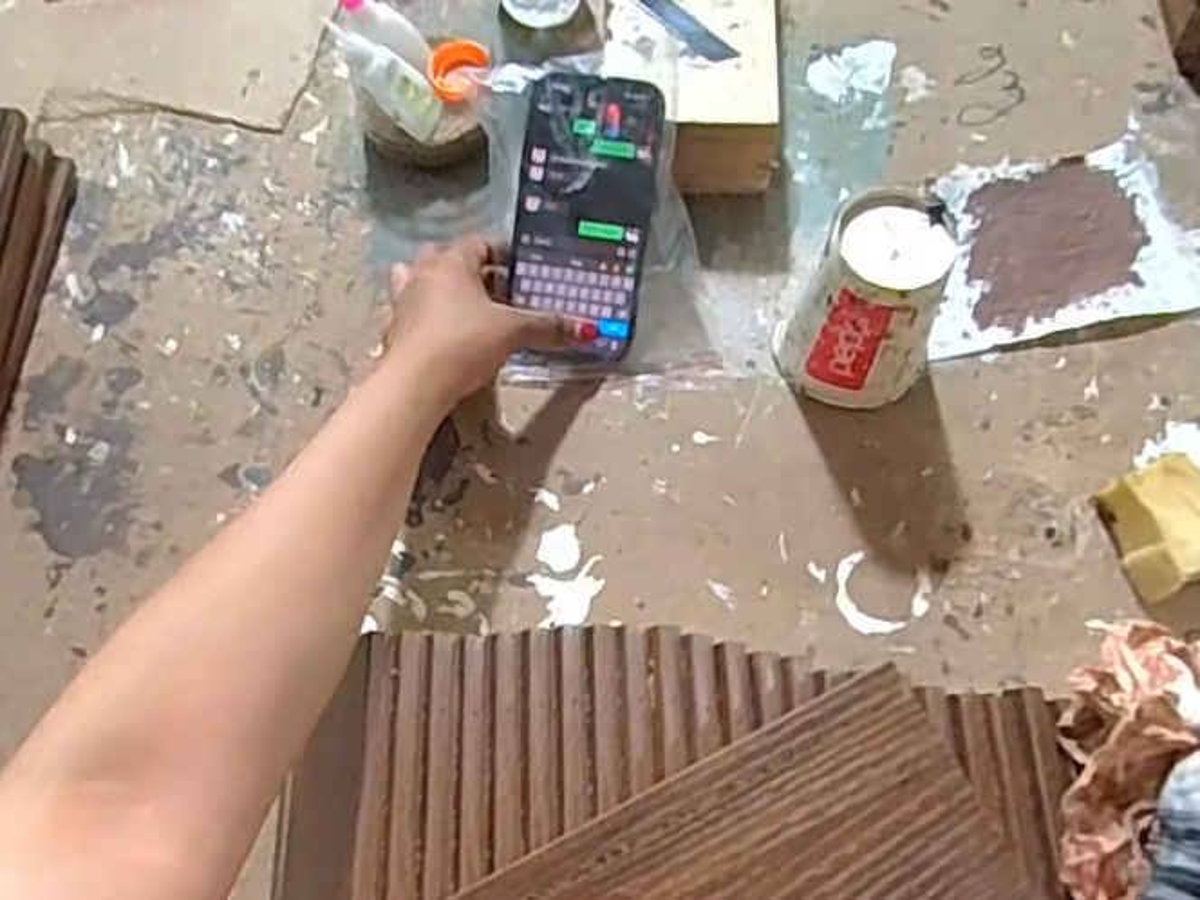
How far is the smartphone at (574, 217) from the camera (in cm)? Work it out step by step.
Edge pixels: (611, 77), (574, 362)
Real size across the line of sight ≈ 17.3 cm
Size in the image = √((611 − 574)² + (362 − 77)²) = 287 px
Focal length ≈ 1020 px
Depth = focal length × real size / size in the image = 1020 × 17.3 / 287 = 61.5 cm
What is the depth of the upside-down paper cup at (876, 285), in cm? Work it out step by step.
Edge pixels: (928, 195), (823, 404)
Real size across the line of sight ≈ 13.0 cm
Size in the image = √((928 − 823)² + (404 − 195)²) = 234 px
Depth = focal length × real size / size in the image = 1020 × 13.0 / 234 = 56.7 cm
